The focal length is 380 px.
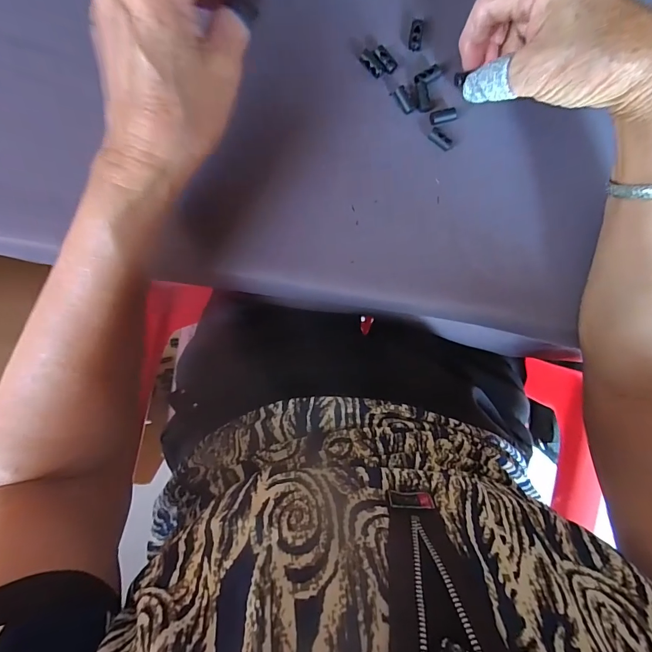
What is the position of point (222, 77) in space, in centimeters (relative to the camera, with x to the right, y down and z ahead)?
(-5.4, -13.2, 21.0)

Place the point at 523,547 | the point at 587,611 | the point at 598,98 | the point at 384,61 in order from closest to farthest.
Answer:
the point at 587,611, the point at 523,547, the point at 598,98, the point at 384,61

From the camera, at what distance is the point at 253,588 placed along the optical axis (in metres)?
0.165

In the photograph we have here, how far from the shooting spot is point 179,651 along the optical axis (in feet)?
0.497

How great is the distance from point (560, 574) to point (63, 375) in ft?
0.942

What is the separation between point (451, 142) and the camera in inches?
11.29

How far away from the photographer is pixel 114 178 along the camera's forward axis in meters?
0.210

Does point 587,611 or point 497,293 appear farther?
point 497,293

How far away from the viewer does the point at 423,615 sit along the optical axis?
0.158 meters

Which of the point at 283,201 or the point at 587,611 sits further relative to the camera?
the point at 283,201

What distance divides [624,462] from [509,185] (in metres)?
0.222

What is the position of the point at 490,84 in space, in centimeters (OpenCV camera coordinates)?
(11.0, -16.0, 25.0)

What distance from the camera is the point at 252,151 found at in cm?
28.5

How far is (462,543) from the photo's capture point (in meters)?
0.191

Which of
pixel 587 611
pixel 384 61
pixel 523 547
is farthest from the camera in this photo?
pixel 384 61

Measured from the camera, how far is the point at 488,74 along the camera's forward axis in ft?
0.816

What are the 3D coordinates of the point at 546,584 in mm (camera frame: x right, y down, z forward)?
(105, 123, 176)

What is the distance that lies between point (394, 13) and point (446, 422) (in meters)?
0.301

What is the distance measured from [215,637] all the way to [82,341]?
0.549 feet

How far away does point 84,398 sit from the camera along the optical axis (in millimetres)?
242

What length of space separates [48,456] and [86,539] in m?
0.061

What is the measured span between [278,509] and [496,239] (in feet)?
0.802

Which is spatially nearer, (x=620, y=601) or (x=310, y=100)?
(x=620, y=601)
